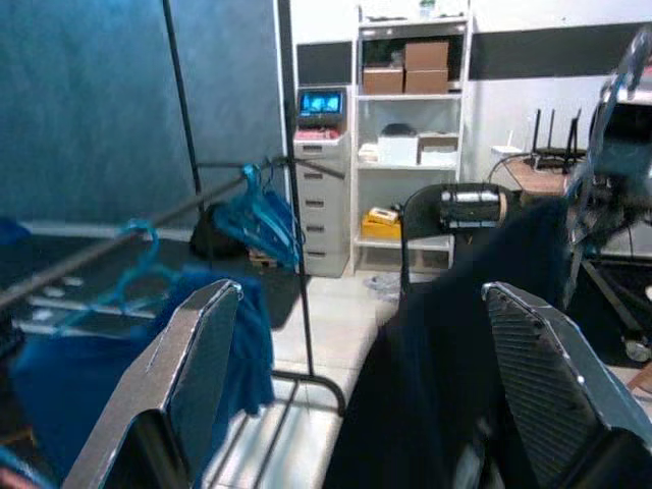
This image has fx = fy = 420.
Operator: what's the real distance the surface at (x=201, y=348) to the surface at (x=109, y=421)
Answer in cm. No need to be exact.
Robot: around 2 cm
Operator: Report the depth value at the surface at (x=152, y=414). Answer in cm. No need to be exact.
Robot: around 6 cm
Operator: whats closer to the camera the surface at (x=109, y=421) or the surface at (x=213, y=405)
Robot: the surface at (x=109, y=421)
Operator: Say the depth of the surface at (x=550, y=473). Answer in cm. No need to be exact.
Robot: around 8 cm
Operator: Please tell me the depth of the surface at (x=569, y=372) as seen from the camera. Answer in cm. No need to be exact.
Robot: around 7 cm
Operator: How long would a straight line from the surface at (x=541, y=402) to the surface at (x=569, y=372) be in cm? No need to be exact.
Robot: around 1 cm
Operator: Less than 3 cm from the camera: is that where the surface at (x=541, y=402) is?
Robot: no
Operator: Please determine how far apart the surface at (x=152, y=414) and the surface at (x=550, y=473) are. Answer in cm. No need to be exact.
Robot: around 7 cm
